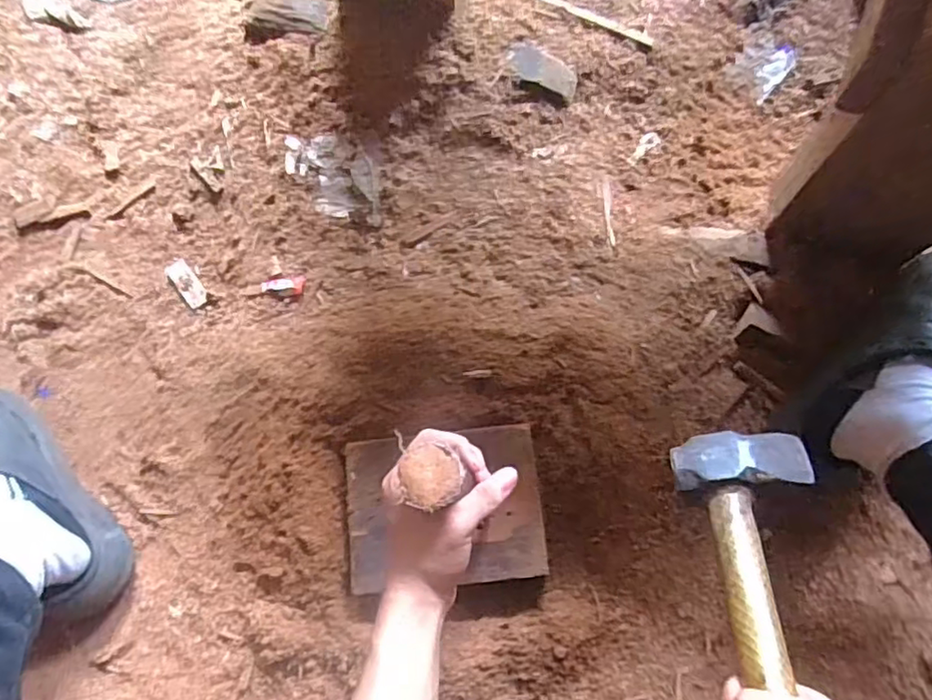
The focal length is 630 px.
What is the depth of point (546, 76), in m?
0.70
